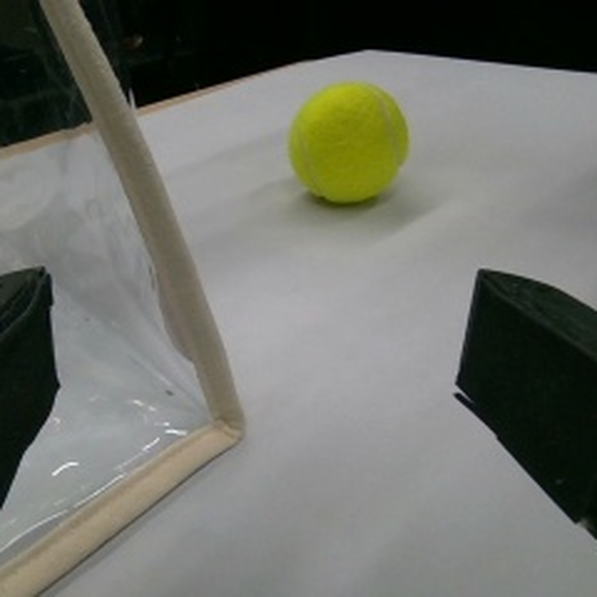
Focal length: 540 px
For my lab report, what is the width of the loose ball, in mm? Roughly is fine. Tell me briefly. Width-wise, the loose ball comes in at 66 mm.
